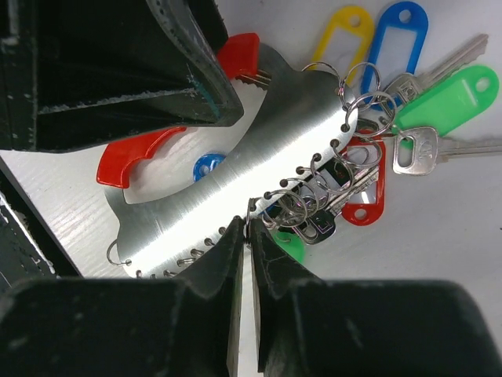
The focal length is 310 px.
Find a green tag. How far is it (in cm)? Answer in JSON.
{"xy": [290, 243], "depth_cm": 16.3}
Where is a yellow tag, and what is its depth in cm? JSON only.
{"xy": [353, 19], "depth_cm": 14.5}
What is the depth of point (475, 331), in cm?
3.1
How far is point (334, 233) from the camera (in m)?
0.163
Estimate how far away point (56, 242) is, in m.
0.200
